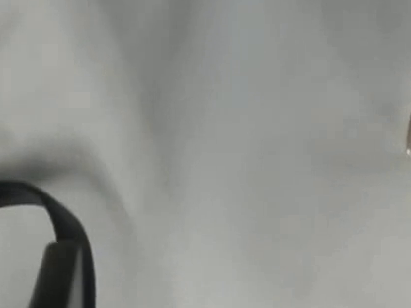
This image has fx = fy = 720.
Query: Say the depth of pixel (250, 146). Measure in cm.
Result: That's 28.9cm.
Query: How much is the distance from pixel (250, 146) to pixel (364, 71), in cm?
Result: ~5.1cm
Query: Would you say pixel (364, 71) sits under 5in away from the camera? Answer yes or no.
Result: No.
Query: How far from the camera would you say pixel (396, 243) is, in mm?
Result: That's 317mm.
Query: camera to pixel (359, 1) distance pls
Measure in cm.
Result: It's roughly 27.0cm from the lens.
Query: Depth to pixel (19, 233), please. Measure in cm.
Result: The camera is 29.5cm from pixel (19, 233).
